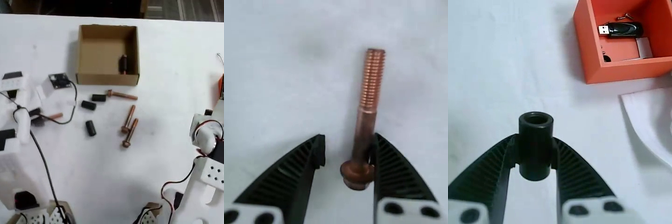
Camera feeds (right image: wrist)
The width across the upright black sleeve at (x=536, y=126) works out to twenty-three millimetres.
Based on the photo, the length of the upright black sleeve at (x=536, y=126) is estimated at forty-four millimetres.
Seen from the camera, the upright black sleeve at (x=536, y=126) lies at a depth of one hundred nineteen millimetres.
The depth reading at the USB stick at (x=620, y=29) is two hundred seventy-one millimetres.
